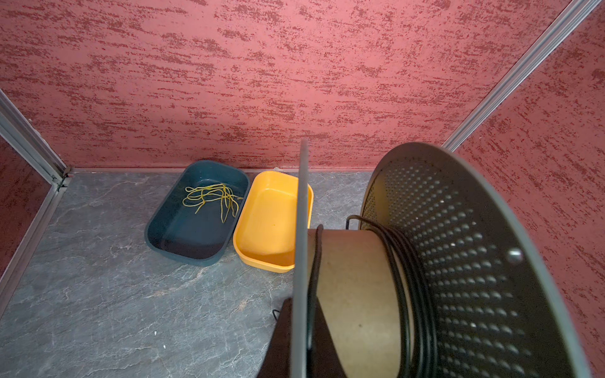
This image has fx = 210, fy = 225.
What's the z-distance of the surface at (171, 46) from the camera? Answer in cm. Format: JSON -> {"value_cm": 39.3}
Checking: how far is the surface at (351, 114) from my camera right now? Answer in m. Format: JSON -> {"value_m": 0.600}
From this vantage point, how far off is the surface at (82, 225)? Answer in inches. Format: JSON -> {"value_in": 18.2}
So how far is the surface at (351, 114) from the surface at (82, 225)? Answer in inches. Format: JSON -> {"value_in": 27.2}
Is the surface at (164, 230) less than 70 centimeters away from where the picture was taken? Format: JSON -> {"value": true}
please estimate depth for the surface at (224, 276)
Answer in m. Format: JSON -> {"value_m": 0.473}
